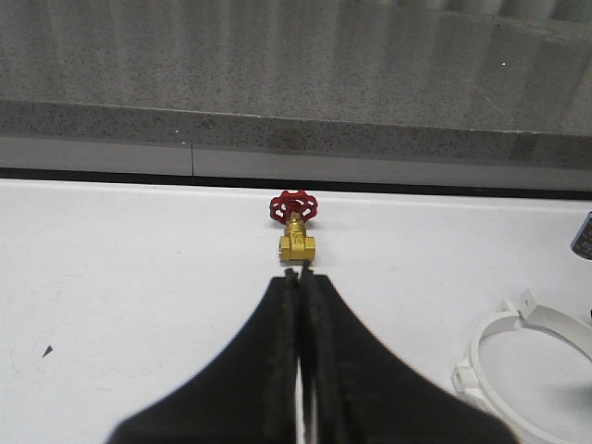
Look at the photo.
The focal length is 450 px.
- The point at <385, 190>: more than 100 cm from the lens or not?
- no
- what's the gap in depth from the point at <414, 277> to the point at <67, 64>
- The point at <67, 64> is 10.4 cm farther back.
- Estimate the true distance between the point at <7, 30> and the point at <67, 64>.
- My estimate is 16.7 cm.
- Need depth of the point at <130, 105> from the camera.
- Roughly 48.1 cm.
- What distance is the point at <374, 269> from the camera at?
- Roughly 45.7 cm from the viewpoint.
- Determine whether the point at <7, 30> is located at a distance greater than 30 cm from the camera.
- yes
